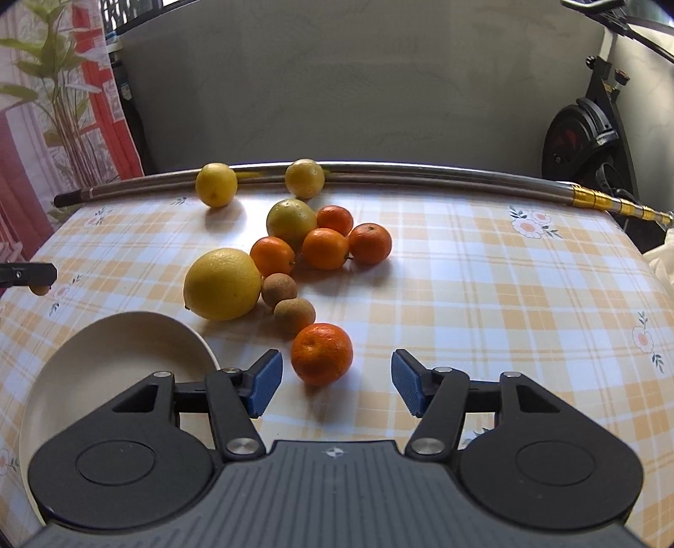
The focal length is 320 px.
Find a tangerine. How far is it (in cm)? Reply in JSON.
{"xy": [321, 350], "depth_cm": 17.9}
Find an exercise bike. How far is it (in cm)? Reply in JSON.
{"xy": [586, 149], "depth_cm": 70.4}
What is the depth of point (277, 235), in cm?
27.5
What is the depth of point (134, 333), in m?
0.21
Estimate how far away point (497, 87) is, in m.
0.99
